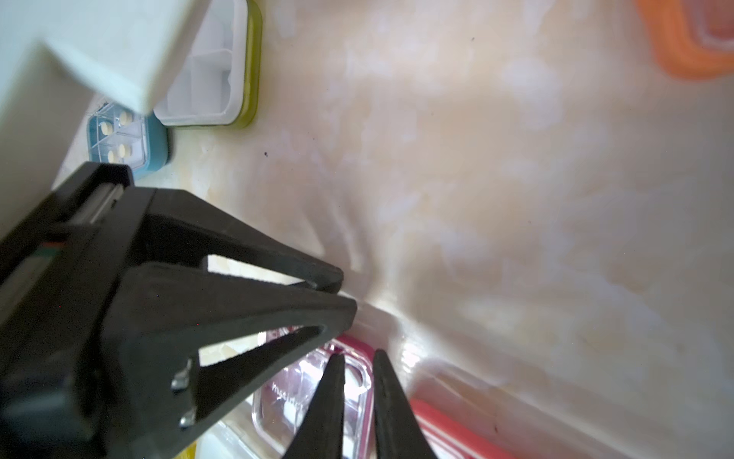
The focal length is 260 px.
**Question:** distance the blue pillbox at (x=119, y=139) and pixel (x=632, y=17)
Report lengths in centimetres.
**Answer:** 34.2 cm

**Question:** Is the camera more than 11 cm away from the blue pillbox at (x=119, y=139)? Write 1 for yes and 0 for no.
**Answer:** 1

**Question:** How far into the scene is pixel (x=143, y=274), counting from the camera in centimetres?
**Answer:** 6.9 cm

**Question:** Please determine how far apart pixel (x=163, y=114) and pixel (x=359, y=320) are. Report lengths in centimetres.
**Answer:** 19.2 cm

**Question:** depth check: pixel (x=81, y=236) vs pixel (x=359, y=320), which is farther
**Answer:** pixel (x=359, y=320)

**Question:** how far is pixel (x=517, y=310) from pixel (x=81, y=236) in real life
Report lengths in centimetres.
**Answer:** 14.4 cm

